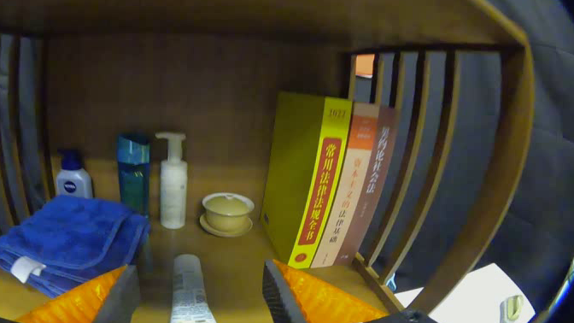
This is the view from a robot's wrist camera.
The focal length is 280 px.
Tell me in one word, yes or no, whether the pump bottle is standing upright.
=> Yes
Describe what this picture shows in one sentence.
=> A gripper with orange fingers faces a wooden shelf holding a folded blue towel, some bottles, a lidded cup on a saucer and a few upright books.
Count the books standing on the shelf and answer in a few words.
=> Three books
Give an estimate of the distance between the saucer @ (227, 231) and the point at (138, 120).
=> 0.268 metres.
Tell me which of the small blue-capped bottle @ (72, 175) and the point @ (191, 303) sits nearer to the lens.
=> The point @ (191, 303).
